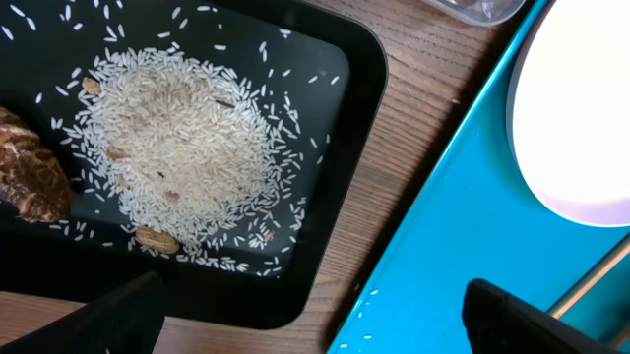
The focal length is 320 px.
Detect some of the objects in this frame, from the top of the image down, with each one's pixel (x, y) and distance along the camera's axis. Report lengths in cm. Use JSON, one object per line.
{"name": "black tray", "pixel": [338, 79], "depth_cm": 18.7}
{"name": "white bowl", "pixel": [568, 112], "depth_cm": 20.6}
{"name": "white rice pile", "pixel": [183, 146], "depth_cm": 18.6}
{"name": "brown taro root", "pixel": [31, 179], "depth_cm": 16.5}
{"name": "blue tray", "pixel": [475, 214], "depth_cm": 23.2}
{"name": "wooden stick", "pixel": [558, 310], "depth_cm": 27.5}

